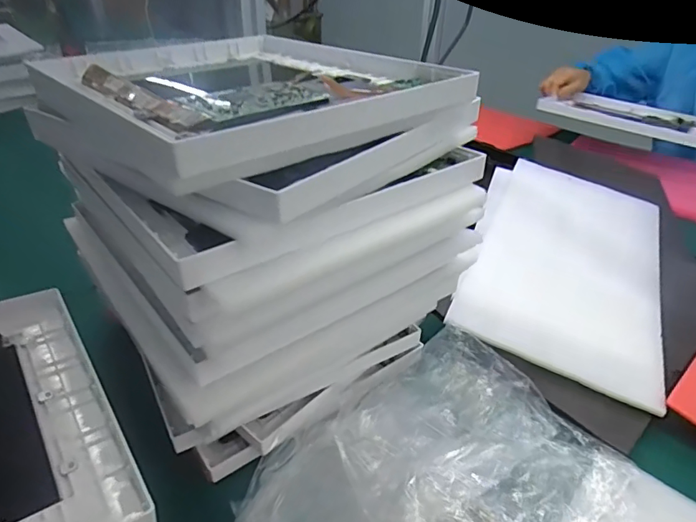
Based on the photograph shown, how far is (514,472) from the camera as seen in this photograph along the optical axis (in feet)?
1.290

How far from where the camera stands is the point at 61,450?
326 millimetres

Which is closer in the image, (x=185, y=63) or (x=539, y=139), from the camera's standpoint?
(x=185, y=63)

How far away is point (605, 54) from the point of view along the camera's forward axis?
4.108 feet

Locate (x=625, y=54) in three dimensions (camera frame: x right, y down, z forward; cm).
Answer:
(70.6, -52.4, 122.7)

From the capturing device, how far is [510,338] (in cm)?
50.8

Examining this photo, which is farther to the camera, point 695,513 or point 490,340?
point 490,340

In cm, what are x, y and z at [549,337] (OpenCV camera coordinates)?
(21.5, 8.2, 51.6)

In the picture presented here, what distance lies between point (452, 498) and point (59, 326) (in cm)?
36.3

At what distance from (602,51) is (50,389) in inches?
55.91

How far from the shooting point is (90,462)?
326 millimetres

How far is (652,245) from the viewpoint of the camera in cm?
65.4

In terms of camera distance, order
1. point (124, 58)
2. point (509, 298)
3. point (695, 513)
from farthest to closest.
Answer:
point (509, 298) → point (124, 58) → point (695, 513)

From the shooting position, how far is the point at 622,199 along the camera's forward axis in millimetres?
718

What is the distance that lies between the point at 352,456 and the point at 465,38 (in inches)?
45.09

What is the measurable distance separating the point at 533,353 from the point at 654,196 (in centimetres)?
51.0

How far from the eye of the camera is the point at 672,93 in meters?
1.147

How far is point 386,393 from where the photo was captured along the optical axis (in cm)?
47.0

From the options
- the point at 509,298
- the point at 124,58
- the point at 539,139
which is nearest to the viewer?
the point at 124,58

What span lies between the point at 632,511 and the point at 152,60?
0.592 m

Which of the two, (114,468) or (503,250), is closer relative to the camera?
(114,468)

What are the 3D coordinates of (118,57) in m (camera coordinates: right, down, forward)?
(-0.217, -0.193, 0.457)

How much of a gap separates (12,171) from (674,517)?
3.949 feet
